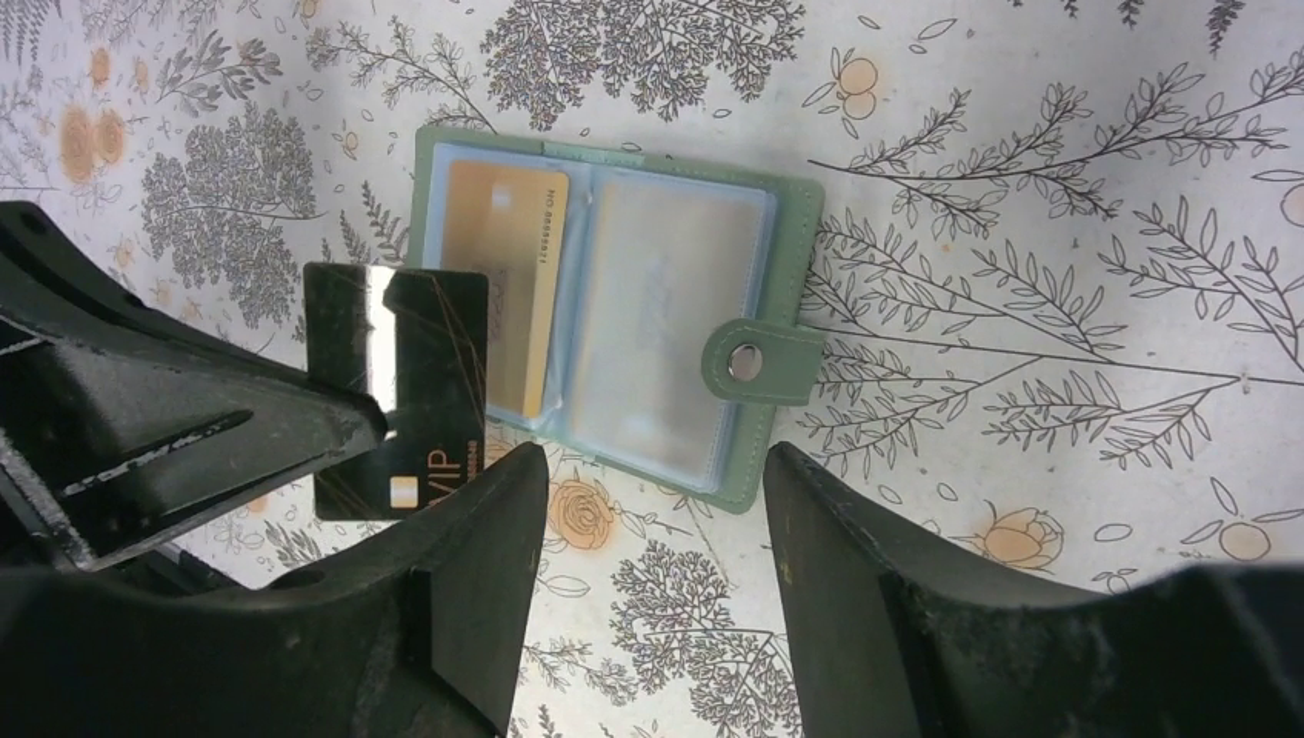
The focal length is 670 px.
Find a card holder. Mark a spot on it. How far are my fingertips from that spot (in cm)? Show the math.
Where the fingertips would meet: pixel (654, 458), depth ≈ 14.9 cm
Card holder: pixel (640, 252), depth ≈ 20.9 cm
Forward = object depth − fingertip depth = 20.9 − 14.9 = 6.0 cm
Right of the fingertips ≈ -0.5 cm
Down from the fingertips ≈ -5.7 cm
Straight-line distance = √(forward² + right² + down²) = √(6.0² + (-0.5)² + (-5.7)²) = 8.3 cm
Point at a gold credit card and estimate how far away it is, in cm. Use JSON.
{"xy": [505, 214], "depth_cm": 23.3}
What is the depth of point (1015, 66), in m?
0.164
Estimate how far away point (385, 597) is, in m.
0.067
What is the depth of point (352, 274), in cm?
20.3
